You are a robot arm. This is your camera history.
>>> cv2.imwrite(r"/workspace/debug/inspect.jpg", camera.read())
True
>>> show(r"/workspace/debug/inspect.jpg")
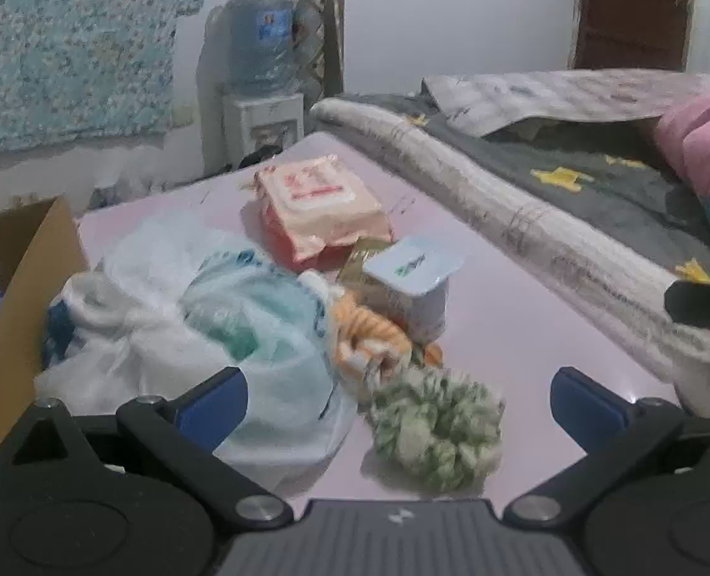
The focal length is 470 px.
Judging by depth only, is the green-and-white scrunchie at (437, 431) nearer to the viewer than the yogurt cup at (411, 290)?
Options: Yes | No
Yes

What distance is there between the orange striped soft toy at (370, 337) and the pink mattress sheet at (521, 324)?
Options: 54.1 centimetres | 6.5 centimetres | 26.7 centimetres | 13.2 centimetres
13.2 centimetres

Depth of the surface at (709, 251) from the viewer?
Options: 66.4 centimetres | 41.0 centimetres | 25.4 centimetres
41.0 centimetres

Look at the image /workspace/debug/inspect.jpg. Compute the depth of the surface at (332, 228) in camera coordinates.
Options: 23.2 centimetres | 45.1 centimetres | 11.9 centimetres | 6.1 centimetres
45.1 centimetres

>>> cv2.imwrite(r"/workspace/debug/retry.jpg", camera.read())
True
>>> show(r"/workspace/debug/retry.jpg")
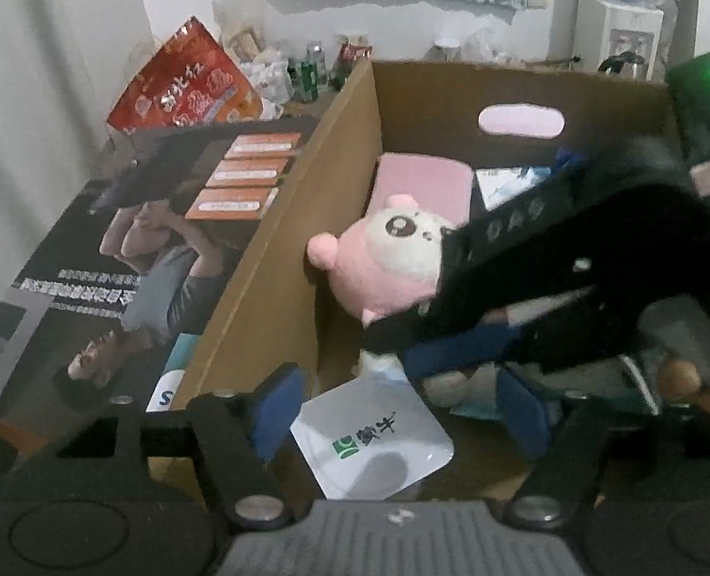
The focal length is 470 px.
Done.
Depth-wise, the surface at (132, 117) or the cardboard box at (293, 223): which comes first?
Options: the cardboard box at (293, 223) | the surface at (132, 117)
the cardboard box at (293, 223)

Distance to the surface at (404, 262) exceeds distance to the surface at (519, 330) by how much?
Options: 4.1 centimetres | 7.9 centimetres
7.9 centimetres

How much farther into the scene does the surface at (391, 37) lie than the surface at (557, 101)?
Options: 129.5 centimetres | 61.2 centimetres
129.5 centimetres

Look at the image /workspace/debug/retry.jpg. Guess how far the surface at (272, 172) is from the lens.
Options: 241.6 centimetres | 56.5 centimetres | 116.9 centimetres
56.5 centimetres

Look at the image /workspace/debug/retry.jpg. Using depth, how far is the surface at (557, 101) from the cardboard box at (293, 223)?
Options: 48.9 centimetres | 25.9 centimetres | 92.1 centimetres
25.9 centimetres

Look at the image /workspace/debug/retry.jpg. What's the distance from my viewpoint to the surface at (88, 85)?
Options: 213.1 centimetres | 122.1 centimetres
122.1 centimetres

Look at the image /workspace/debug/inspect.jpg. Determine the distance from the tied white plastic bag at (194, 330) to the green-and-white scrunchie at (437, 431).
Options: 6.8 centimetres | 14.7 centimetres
14.7 centimetres

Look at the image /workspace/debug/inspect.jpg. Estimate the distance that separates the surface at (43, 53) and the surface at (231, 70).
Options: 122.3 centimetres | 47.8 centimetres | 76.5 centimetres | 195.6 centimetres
76.5 centimetres

